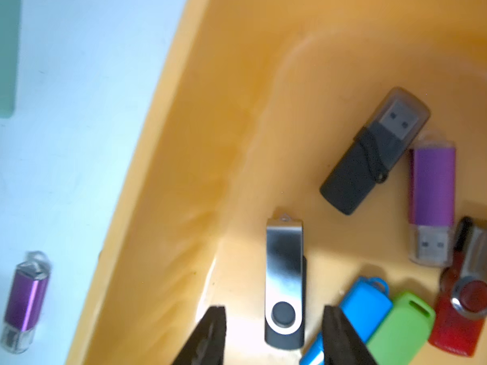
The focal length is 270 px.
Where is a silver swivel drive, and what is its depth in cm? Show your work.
Location: (284, 262)
Endpoints: (265, 281), (306, 282)
Span in pixels = sqrt((306 - 265)**2 + (282 - 281)**2) = 41 px
Actual span ~ 1.9 cm
Distance from the camera = focal length * actual span / span in pixels = 270 * 1.9 / 41 = 12.5 cm
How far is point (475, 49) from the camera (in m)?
0.108
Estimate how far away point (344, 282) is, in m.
0.128
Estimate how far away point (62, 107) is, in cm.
14.3
